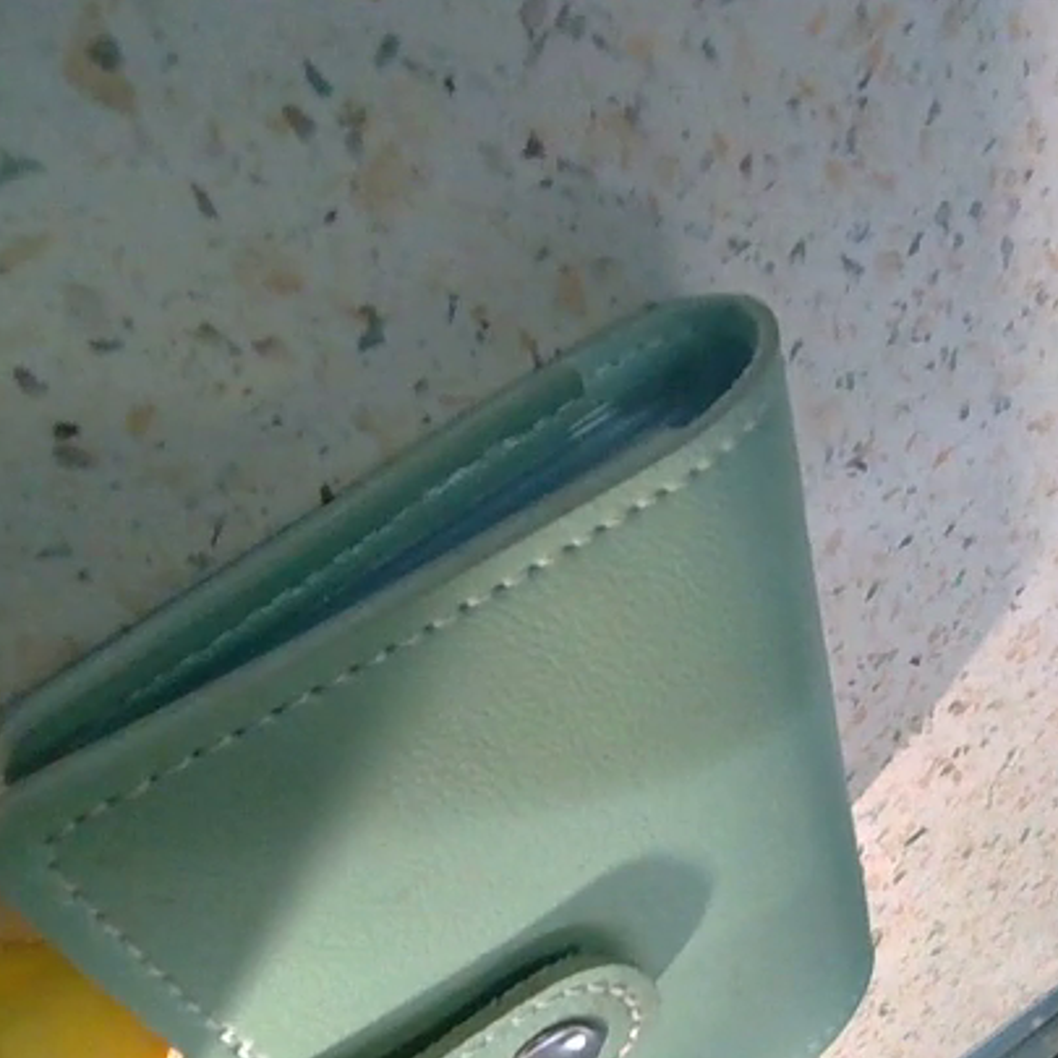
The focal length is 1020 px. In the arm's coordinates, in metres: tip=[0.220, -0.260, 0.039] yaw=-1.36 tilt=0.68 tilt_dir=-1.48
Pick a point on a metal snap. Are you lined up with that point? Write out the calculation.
Metal snap: pixel (555, 1056)
Spot straight below the gripper: (589, 959)
Error right in the image ≈ -0.004 m
Error up in the image ≈ -0.011 m
Image right, in the arm's axes = (cos(yaw), sin(yaw)) = (cos(-1.36), sin(-1.36)) = (0.209, -0.978)
Image up, in the arm's axes = (-sin(yaw), cos(yaw)) = (0.978, 0.209)
Move = error right × image right + error up × image up = -0.004 × (0.209, -0.978) + (-0.011) × (0.978, 0.209) = (-0.012, 0.002) m
Target = tip + move = (0.220, -0.260) + (-0.012, 0.002) = (0.208, -0.258) m
Length of the move = √((-0.012)² + 0.002²) = 0.012 m
Lined up (within 0.02 m)? 0.012 < 0.02, so yes
